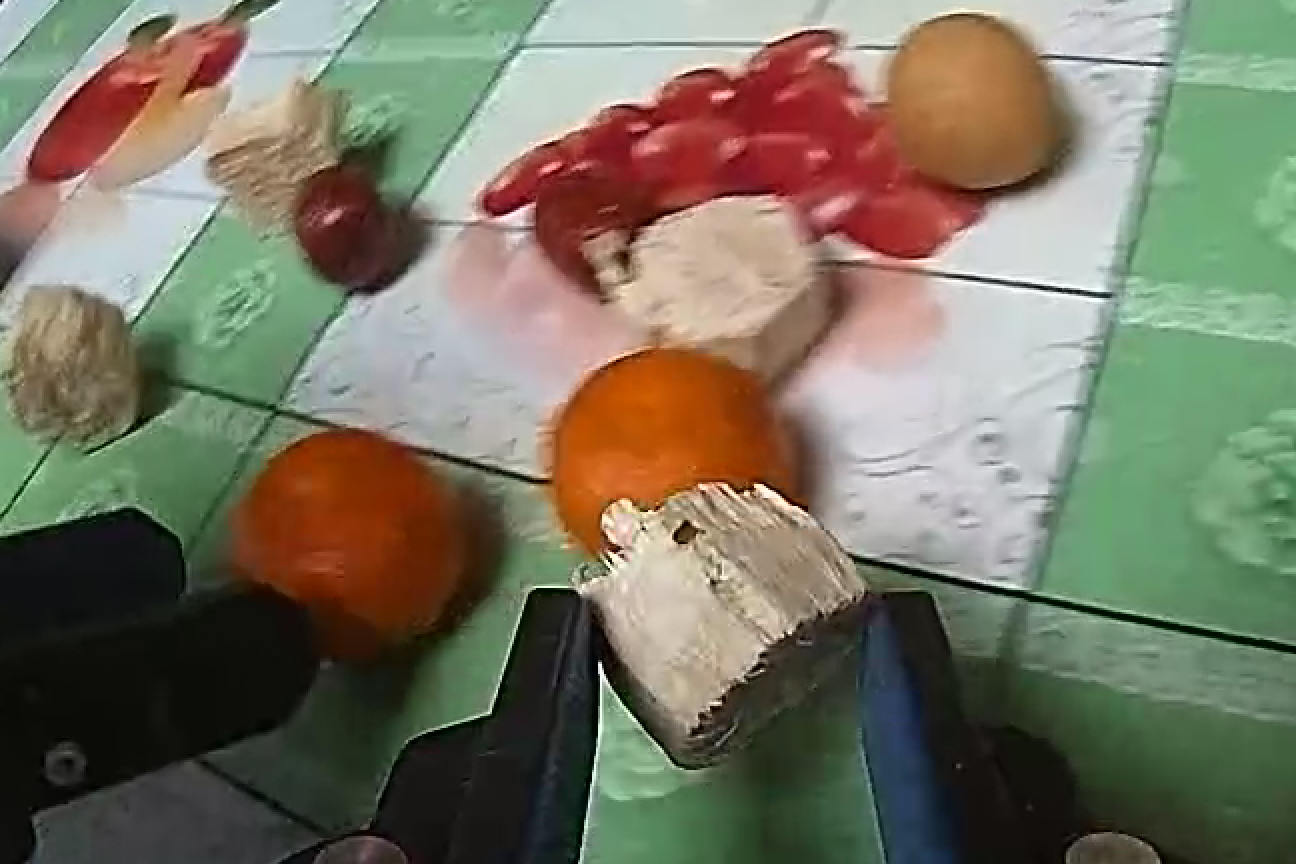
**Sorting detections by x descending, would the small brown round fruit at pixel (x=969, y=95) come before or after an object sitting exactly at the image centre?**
before

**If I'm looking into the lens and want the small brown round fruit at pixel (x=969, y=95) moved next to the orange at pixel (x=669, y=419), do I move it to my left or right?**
right

